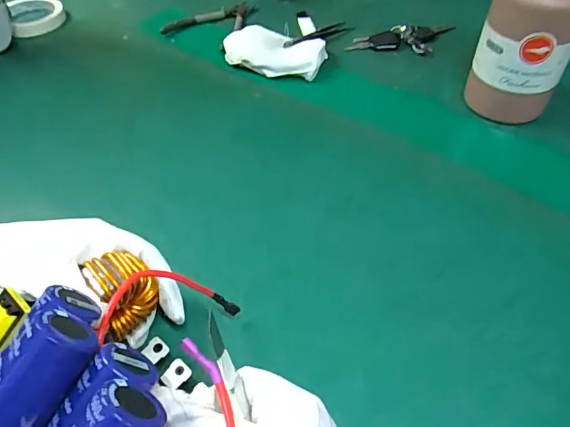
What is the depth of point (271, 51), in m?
0.58
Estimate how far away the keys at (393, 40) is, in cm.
62.8
